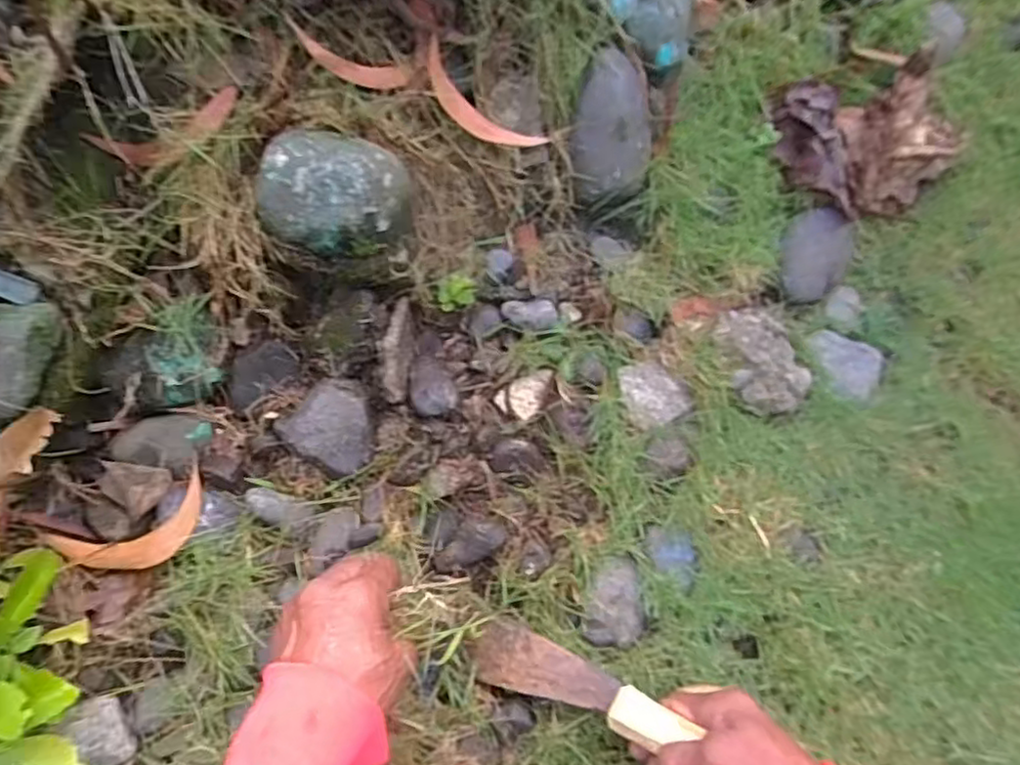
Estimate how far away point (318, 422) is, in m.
0.537
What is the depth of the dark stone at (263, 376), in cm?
59.3
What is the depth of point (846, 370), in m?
0.572
